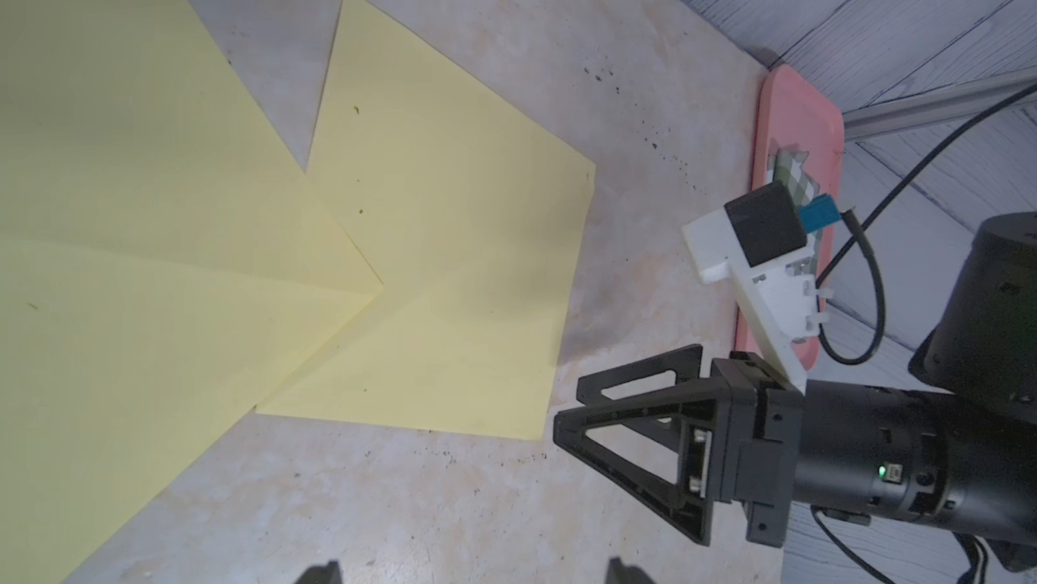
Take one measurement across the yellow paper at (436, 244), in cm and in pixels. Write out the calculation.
Actual size ≈ 19.0 cm
Opposite edges: (399, 426), (471, 77)
Apparent size = √((471 - 399)² + (426 - 77)²) = 356 px
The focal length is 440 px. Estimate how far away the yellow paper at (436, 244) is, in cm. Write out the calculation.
Distance = focal length × actual size / apparent size = 440 × 19.0 / 356 = 23.5 cm
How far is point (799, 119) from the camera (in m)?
0.478
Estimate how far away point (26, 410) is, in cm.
15.5
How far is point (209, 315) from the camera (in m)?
0.186
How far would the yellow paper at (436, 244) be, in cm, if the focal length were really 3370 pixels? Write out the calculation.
Distance = focal length × actual size / apparent size = 3370 × 19.0 / 356 = 179.9 cm
